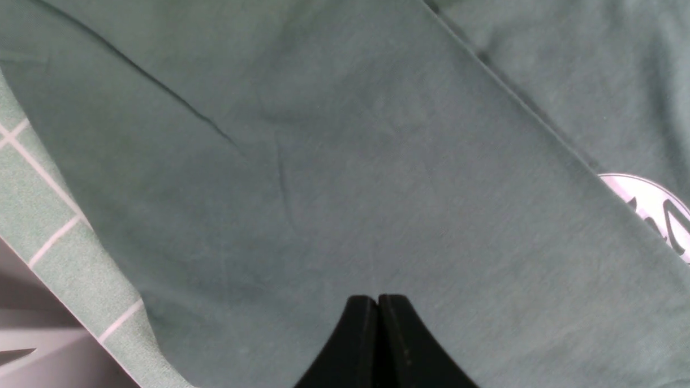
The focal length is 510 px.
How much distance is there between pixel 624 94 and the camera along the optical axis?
0.701 feet

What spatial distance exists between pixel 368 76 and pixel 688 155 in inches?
5.49

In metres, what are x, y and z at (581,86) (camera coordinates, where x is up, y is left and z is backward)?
(0.045, -0.100, -0.215)

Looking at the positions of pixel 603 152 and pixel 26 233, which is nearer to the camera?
pixel 603 152

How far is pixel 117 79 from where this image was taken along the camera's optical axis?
233 mm

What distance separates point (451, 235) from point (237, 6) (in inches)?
5.35

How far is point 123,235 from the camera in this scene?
240 mm

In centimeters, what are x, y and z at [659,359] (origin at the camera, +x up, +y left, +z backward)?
(-7.3, -13.9, -22.3)

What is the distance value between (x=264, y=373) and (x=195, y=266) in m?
0.059

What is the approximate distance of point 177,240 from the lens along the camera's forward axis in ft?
0.778

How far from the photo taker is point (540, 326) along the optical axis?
0.224 m

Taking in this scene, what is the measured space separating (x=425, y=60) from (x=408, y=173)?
1.92 inches

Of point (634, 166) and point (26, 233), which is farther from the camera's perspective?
point (26, 233)

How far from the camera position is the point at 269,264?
0.234 meters

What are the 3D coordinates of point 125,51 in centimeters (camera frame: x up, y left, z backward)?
(6.3, 9.6, -23.1)

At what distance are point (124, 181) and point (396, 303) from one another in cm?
17.3

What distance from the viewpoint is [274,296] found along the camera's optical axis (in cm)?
23.5

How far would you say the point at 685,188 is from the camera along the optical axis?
216 mm

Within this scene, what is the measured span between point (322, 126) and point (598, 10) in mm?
124

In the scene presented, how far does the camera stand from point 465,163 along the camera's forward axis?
0.223 meters
